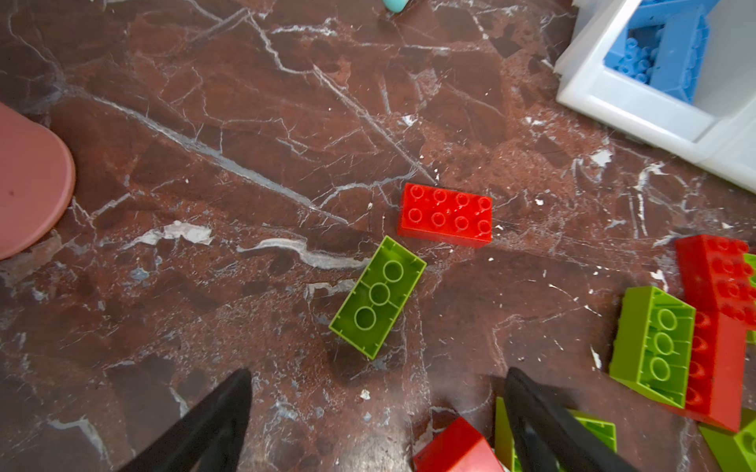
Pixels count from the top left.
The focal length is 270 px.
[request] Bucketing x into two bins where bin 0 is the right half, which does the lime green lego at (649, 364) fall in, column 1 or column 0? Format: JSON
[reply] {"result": "column 0"}
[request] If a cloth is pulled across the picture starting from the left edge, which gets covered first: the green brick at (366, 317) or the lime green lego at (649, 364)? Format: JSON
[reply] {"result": "the green brick"}
